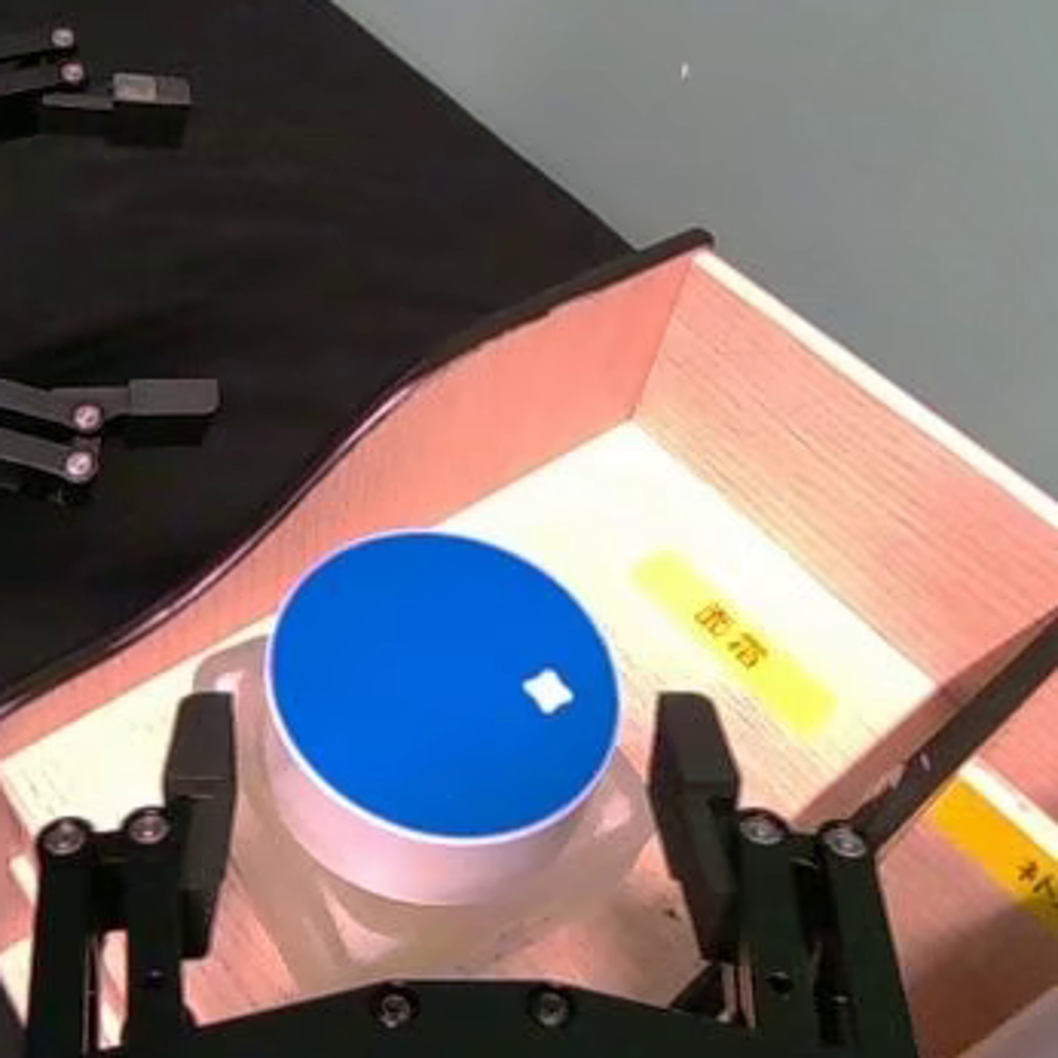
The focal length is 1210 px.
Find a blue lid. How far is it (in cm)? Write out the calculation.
Pixel: (435, 680)
Endpoints: (292, 598), (598, 773)
Span in pixels = sqrt((598 - 292)^2 + (773 - 598)^2) = 353 px
True span ≈ 4.5 cm
Depth = focal length * true span / span in pixels = 1210 * 4.5 / 353 = 15.4 cm
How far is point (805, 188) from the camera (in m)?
0.44
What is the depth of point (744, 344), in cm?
26.9
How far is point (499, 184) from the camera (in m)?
0.54
